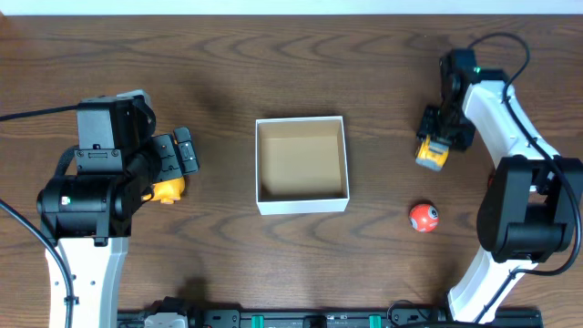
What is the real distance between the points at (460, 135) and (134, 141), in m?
0.607
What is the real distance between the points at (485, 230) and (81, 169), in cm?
49.0
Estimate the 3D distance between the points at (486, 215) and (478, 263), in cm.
10.4
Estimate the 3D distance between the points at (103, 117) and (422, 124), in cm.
59.7
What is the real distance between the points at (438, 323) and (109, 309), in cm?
53.2
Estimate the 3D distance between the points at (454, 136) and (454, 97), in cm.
14.5
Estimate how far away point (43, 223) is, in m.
0.397
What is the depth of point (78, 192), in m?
0.403
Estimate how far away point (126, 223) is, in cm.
43.8
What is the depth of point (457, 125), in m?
0.748
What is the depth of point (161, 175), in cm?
58.3
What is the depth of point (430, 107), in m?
0.832
